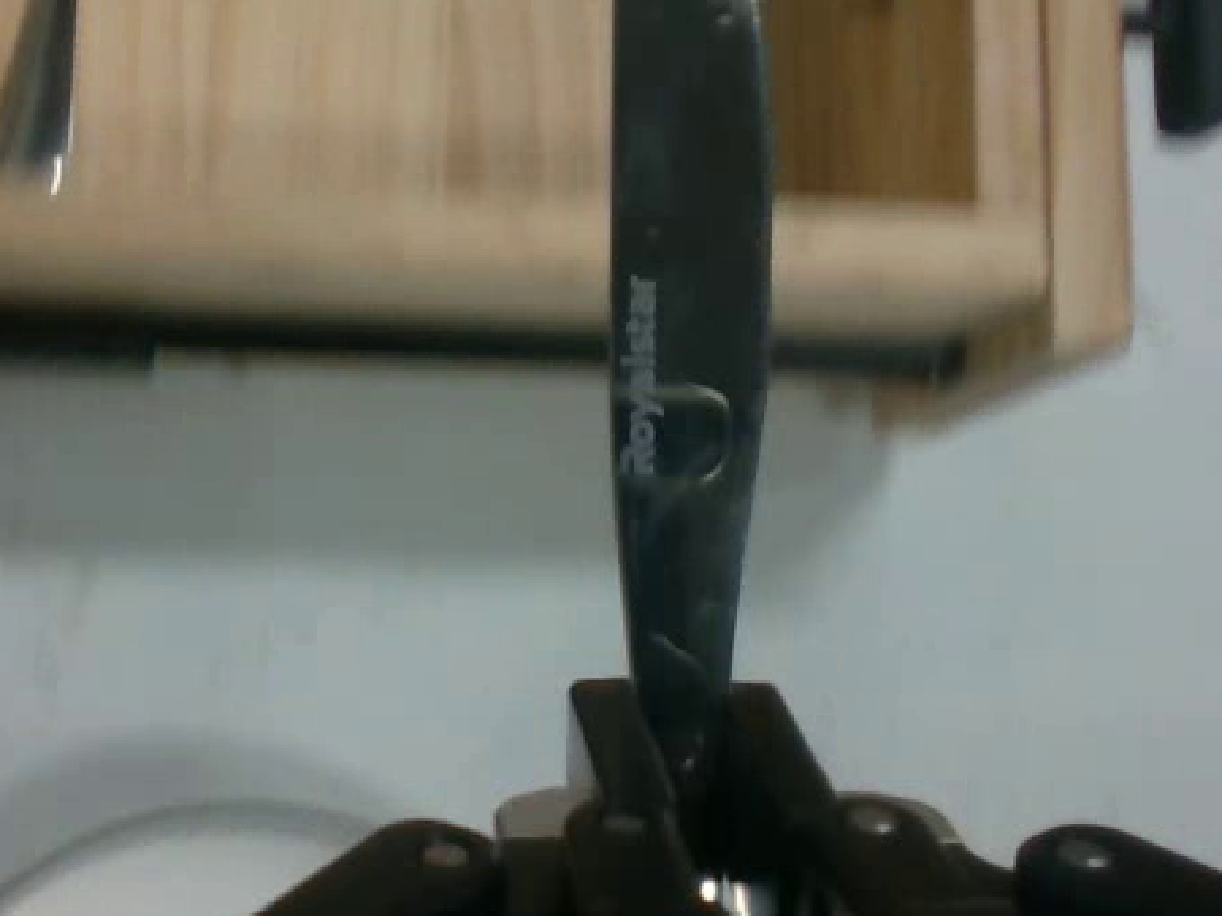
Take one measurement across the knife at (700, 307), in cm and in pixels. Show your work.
Actual size ≈ 1.6 cm
Edge pixels: (613, 307), (770, 307)
Size in pixels = 770 - 613 = 157 px
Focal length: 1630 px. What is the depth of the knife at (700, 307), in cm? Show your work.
Distance from the camera = focal length · actual size / size in pixels = 1630 · 1.6 / 157 = 16.6 cm
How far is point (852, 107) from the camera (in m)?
0.406
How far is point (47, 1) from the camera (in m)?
0.436
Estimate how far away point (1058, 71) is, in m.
0.342
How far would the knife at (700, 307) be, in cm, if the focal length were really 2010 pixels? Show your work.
Distance from the camera = focal length · actual size / size in pixels = 2010 · 1.6 / 157 = 20.5 cm
